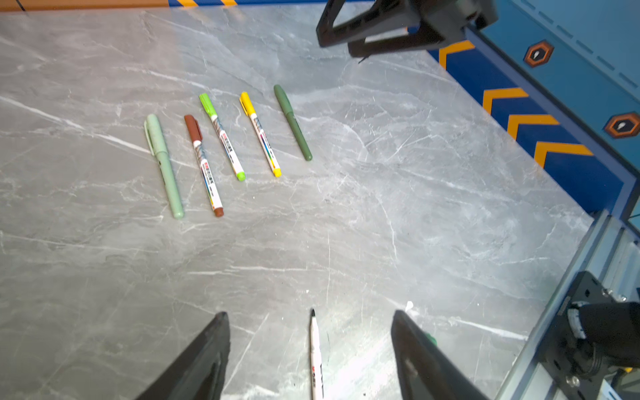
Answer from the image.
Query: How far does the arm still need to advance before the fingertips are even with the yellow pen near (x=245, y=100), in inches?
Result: Approximately 11.6 in.
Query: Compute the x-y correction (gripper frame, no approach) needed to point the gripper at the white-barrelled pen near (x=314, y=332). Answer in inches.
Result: 0.1 in right / 5.1 in down.
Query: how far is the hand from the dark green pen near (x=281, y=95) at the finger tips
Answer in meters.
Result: Approximately 0.332 m.
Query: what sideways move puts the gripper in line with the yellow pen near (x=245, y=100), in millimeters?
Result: 100 mm left.
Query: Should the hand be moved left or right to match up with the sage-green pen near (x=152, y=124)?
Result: Left.
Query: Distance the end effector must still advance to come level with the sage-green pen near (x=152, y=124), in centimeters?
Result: Approximately 22.2 cm.
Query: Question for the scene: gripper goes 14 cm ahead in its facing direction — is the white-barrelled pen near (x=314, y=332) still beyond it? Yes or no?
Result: No.
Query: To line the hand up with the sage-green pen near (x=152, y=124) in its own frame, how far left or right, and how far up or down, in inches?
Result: 7.8 in left / 1.5 in up.
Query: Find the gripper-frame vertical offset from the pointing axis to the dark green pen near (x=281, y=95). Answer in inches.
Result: 2.4 in up.
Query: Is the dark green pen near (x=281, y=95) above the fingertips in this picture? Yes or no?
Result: Yes.
